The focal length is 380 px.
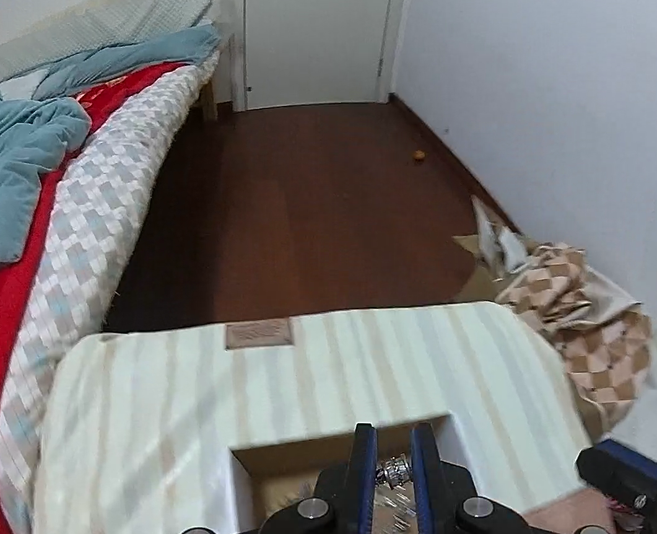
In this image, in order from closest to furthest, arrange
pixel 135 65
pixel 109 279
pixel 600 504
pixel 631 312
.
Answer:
pixel 600 504, pixel 109 279, pixel 631 312, pixel 135 65

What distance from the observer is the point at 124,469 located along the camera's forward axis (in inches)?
11.38

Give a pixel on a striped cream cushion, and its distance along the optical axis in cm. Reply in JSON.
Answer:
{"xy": [265, 385], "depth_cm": 36.1}

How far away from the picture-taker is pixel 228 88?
6.689ft

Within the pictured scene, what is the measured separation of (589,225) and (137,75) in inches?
63.92

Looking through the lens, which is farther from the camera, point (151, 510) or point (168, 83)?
point (168, 83)

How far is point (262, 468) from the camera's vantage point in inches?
10.97

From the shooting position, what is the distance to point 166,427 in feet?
1.06

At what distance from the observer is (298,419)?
0.34 metres

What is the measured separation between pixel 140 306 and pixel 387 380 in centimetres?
92.3

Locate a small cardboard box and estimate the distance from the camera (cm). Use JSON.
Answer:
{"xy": [290, 487], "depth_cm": 28.6}

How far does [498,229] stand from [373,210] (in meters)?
0.55

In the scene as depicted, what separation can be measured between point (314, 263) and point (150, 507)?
93.9cm

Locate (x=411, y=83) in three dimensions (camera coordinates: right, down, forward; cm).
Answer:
(42.1, -106.2, 195.2)

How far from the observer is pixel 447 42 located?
58.21 inches

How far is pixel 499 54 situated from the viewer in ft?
3.71

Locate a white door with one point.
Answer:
[321, 7]

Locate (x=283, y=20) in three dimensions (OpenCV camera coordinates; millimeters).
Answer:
(-310, -1400, 1809)

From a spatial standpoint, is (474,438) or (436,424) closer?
(436,424)

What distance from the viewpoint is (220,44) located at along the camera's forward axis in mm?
1605
